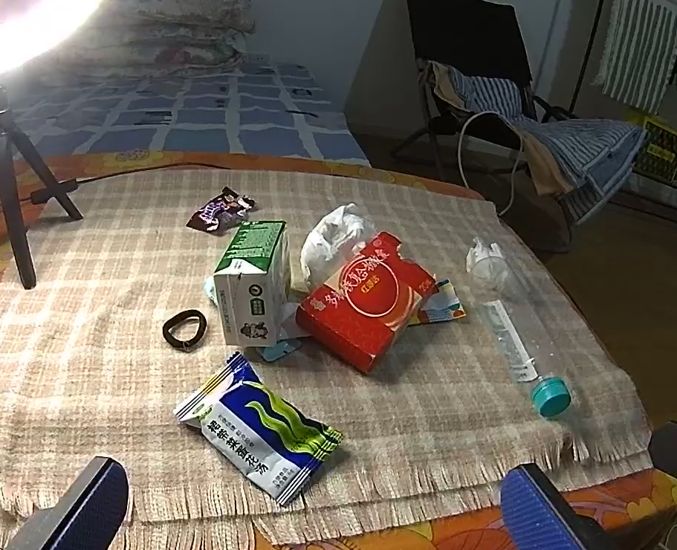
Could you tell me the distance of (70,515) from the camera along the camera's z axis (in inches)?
2.86

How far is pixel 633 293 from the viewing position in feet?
4.362

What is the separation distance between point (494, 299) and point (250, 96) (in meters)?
0.955

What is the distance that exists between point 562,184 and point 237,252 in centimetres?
100.6

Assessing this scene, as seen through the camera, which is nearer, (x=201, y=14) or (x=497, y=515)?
(x=497, y=515)

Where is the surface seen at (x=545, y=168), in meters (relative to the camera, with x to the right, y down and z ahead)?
(0.534, -0.287, 1.082)

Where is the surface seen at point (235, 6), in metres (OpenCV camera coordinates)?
(-0.303, -0.861, 1.247)

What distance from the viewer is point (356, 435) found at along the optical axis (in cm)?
31.9

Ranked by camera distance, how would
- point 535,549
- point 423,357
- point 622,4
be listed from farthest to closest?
point 622,4
point 423,357
point 535,549

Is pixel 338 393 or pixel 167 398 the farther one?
pixel 338 393

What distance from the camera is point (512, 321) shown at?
0.479 meters

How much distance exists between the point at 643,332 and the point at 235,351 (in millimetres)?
1294

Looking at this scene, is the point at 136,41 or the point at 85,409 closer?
the point at 85,409

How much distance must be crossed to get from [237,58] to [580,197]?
1.139 metres

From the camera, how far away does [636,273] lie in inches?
57.79

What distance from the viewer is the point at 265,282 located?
1.053 ft

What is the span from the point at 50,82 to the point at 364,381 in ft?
4.861

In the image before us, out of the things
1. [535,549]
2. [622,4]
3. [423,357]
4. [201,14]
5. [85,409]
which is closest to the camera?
[535,549]

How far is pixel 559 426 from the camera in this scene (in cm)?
34.7

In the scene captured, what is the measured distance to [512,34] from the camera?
1.687m

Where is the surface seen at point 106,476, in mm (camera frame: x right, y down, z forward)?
(-54, 45, 89)

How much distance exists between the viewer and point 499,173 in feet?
6.421

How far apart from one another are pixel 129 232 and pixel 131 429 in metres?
0.270
